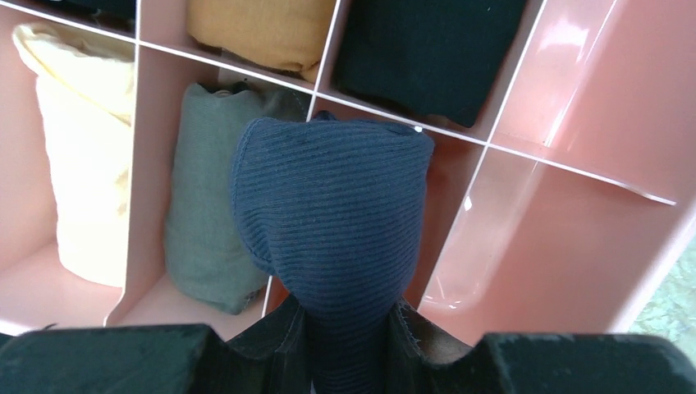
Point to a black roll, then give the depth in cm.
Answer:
(427, 57), 12.0 cm

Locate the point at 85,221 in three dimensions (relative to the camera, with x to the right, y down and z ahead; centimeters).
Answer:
(-11.6, 0.9, 15.2)

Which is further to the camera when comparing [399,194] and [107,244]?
[107,244]

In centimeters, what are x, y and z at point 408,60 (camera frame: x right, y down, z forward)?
(1.8, -4.9, 12.2)

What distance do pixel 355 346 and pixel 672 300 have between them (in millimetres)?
220

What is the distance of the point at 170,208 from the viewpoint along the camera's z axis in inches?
5.96

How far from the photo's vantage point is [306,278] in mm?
100

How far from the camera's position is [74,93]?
131 mm

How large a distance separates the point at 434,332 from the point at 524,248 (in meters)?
0.13

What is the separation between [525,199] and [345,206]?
0.14 metres

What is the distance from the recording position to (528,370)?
1.21 inches

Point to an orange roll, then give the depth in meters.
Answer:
[263, 33], 0.124 meters

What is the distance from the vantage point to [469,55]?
0.384 ft

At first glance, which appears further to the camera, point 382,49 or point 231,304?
point 231,304

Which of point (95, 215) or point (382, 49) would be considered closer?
point (382, 49)

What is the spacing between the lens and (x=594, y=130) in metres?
0.17

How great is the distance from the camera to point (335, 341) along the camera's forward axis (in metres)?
0.10

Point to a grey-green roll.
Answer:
(210, 222)

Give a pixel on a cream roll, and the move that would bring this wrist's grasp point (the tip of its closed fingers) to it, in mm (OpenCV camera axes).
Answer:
[82, 156], offset (-107, -54, -5)

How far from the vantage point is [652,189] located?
133mm

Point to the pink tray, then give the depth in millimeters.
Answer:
(574, 98), 175 millimeters

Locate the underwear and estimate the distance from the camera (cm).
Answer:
(336, 213), 9.6 cm

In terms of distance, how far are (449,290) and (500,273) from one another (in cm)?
3.2
